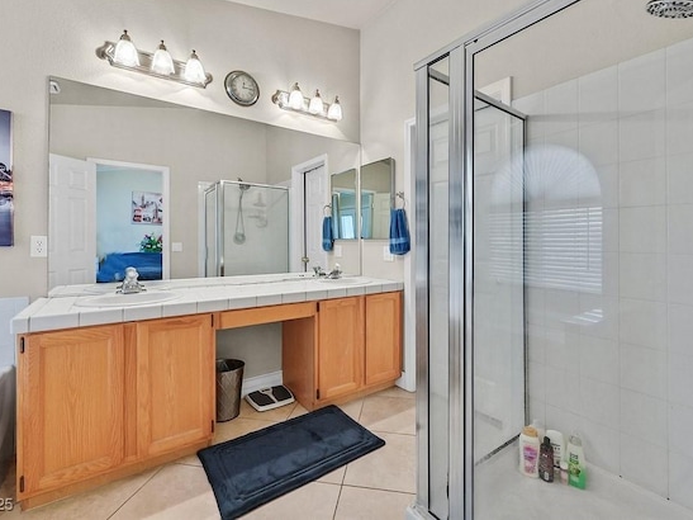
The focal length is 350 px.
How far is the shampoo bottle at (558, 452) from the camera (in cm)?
165.1
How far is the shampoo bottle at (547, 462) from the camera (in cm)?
160.8
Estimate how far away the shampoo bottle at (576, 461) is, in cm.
157.5
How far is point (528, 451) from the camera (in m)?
1.639
